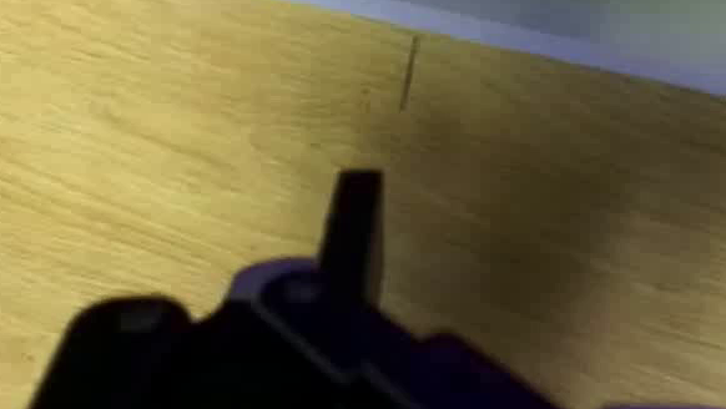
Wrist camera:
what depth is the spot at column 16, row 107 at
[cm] 34.4 cm
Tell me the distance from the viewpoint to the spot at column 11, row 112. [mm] 345 mm
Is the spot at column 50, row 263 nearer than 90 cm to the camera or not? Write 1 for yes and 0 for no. 1
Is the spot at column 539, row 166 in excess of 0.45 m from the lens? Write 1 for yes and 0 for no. 0
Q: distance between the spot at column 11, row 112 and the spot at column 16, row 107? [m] 0.003 m
